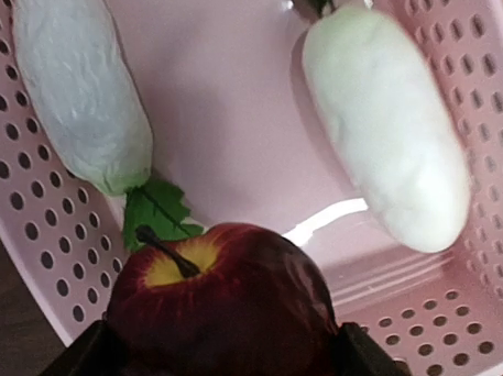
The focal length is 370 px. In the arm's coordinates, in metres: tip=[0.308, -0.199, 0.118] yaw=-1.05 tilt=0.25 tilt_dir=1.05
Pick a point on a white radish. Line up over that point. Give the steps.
White radish: at (385, 119)
Spot straight below the gripper: (224, 343)
Error right in the image ≈ 0.055 m
Error up in the image ≈ 0.056 m
Image right, in the arm's axes = (cos(yaw), sin(yaw)) = (cos(-1.05), sin(-1.05)) = (0.498, -0.867)
Image up, in the arm's axes = (-sin(yaw), cos(yaw)) = (0.867, 0.498)
Move = error right × image right + error up × image up = 0.055 × (0.498, -0.867) + 0.056 × (0.867, 0.498) = (0.076, -0.020) m
Target = tip + move = (0.308, -0.199) + (0.076, -0.020) = (0.384, -0.219) m
Length of the move = √(0.076² + (-0.020)²) = 0.079 m
Lined up before moving (within 0.02 m)? 0.079 ≥ 0.02, so no
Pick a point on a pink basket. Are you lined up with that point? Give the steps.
Pink basket: at (209, 25)
Spot straight below the gripper: (224, 343)
Error right in the image ≈ -0.023 m
Error up in the image ≈ 0.097 m
Image right, in the arm's axes = (cos(yaw), sin(yaw)) = (cos(-1.05), sin(-1.05)) = (0.498, -0.867)
Image up, in the arm's axes = (-sin(yaw), cos(yaw)) = (0.867, 0.498)
Move = error right × image right + error up × image up = -0.023 × (0.498, -0.867) + 0.097 × (0.867, 0.498) = (0.073, 0.068) m
Target = tip + move = (0.308, -0.199) + (0.073, 0.068) = (0.381, -0.131) m
Length of the move = √(0.073² + 0.068²) = 0.100 m
Lined up (within 0.02 m)? 0.100 ≥ 0.02, so no
